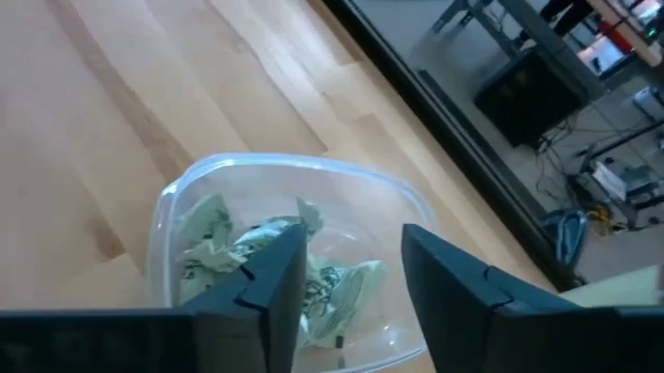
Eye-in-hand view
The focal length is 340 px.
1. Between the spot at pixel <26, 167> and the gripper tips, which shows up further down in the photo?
The gripper tips are further down in the photo.
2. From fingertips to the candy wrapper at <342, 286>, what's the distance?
The candy wrapper at <342, 286> is located 73 millimeters from the end effector's fingertips.
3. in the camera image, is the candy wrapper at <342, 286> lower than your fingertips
Yes.
